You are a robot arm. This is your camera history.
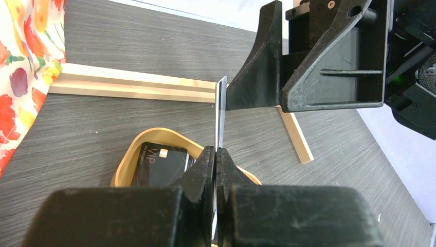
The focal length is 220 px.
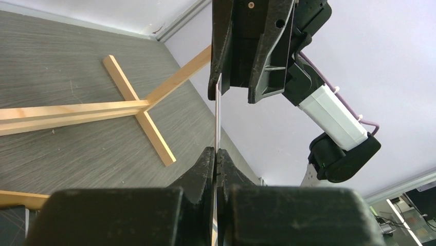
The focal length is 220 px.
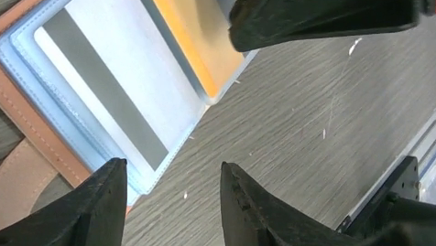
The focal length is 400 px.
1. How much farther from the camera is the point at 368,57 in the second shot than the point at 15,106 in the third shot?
62.9 cm
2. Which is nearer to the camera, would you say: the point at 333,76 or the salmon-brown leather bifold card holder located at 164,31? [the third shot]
the salmon-brown leather bifold card holder located at 164,31
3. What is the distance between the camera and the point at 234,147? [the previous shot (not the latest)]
91.5 cm
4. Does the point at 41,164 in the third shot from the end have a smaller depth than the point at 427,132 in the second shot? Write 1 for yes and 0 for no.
1
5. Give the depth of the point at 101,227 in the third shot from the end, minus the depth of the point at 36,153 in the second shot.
-24.2 cm
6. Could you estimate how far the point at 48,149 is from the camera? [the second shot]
28.8 cm
